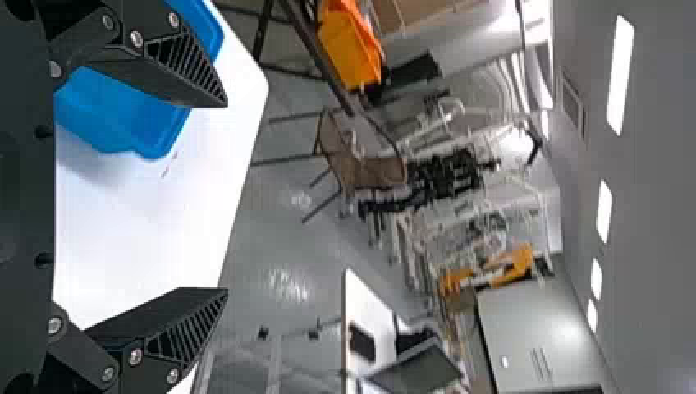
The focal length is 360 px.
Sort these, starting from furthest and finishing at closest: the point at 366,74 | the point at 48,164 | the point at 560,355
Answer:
1. the point at 560,355
2. the point at 366,74
3. the point at 48,164

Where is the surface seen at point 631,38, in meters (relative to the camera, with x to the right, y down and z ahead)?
(2.362, -1.337, 3.008)

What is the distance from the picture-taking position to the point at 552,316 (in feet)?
27.570

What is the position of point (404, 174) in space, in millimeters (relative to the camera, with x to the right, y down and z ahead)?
(315, -127, 2211)

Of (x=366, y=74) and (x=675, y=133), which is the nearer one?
(x=366, y=74)

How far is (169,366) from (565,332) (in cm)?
999.9

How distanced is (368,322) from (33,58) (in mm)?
1161

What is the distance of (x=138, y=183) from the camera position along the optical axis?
0.446 metres

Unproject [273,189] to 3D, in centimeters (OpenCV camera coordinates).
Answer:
(-50.3, -3.6, 223.6)

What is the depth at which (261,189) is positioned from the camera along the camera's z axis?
2.123m

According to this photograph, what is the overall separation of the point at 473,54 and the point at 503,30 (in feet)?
1.790

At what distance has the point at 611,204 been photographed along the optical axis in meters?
4.754

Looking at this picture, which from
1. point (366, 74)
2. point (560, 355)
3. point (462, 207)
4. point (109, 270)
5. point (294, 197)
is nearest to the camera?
point (109, 270)

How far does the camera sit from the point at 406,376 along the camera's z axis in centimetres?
103.3

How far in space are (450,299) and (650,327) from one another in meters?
2.918

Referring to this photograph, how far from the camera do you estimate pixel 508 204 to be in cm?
612.2

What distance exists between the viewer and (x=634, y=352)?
226.98 inches

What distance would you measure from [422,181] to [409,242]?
158.7cm

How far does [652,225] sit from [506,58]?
2.613 meters

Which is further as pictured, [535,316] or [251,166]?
[535,316]

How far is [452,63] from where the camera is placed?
5.035 metres

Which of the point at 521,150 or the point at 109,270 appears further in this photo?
the point at 521,150

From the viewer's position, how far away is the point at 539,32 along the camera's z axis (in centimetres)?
418.8
